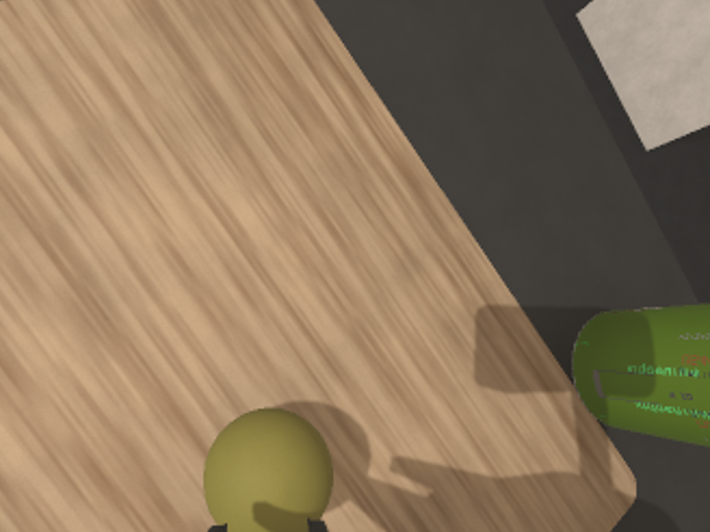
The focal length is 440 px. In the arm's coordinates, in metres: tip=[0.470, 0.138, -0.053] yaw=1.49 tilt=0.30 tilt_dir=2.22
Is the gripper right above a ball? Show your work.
Ball: pixel (267, 479)
Where the gripper would land: (257, 506)
Gap right in the picture ≈ 0.003 m
Gap up in the picture ≈ 0.009 m
Picture right, in the arm's axes = (cos(yaw), sin(yaw)) = (cos(1.49), sin(1.49)) = (0.081, 0.997)
Picture up, in the arm's axes = (-sin(yaw), cos(yaw)) = (-0.997, 0.081)
Move = gap right * picture right + gap up * picture up = 0.003 * (0.081, 0.997) + 0.009 * (-0.997, 0.081) = (-0.009, 0.004) m
Goal = tip + move = (0.470, 0.138) + (-0.009, 0.004) = (0.461, 0.142) m
Distance to move = sqrt((-0.009)^2 + 0.004^2) = 0.010 m
Lined up (within 0.02 m)? 0.010 < 0.02, so yes
